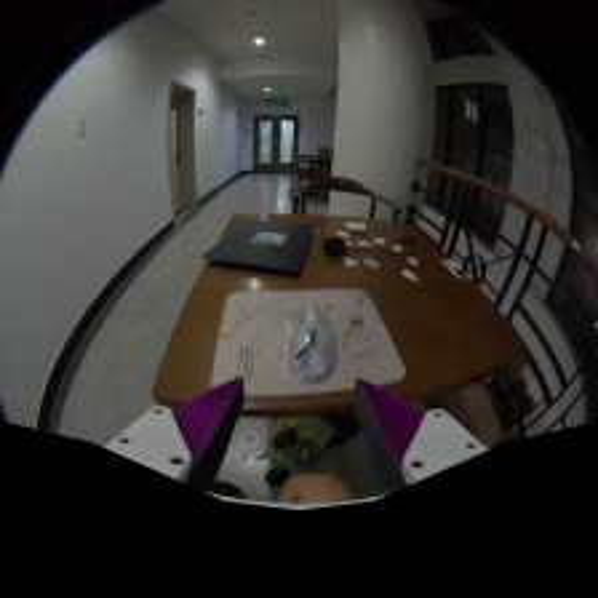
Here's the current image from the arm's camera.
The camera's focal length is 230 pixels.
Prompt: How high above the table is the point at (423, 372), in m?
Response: 0.000 m

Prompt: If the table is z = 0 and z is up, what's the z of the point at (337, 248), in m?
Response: 0.019 m

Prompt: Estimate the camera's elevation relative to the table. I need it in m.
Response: 0.254 m

